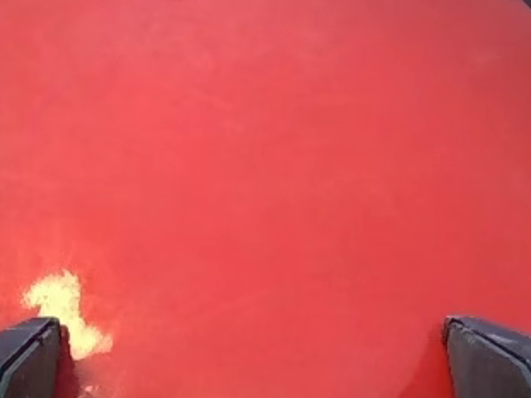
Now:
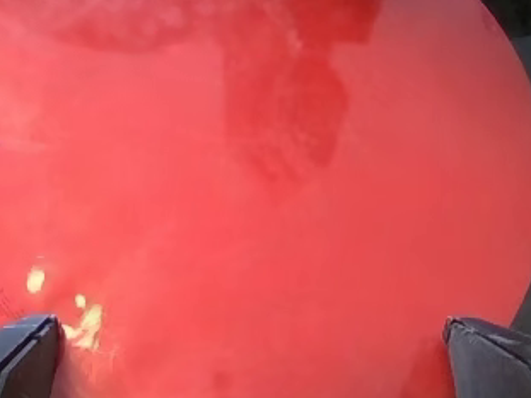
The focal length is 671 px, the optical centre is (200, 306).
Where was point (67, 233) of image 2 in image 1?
[81, 278]
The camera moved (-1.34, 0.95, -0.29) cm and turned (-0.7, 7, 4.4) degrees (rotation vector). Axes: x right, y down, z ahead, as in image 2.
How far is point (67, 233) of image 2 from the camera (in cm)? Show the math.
Match in image 1: (81, 278)
Lens distortion: small
Corrected for the turn = (81, 278) rotated by (0.7, -7, -4.4) degrees = (-8, 282)
Parallax in x = -8 − 67 = -75 px
Pixels from centre = -8 − 200 = -208 px
Depth = (focal length × move right − pixels from centre × move ahead) ÷ parallax = (671 × (-1.34) − (-208) × (-0.29)) ÷ (-75) = (-899.14 − 60.32) ÷ (-75) = -959.46 ÷ (-75) = 12.8 cm
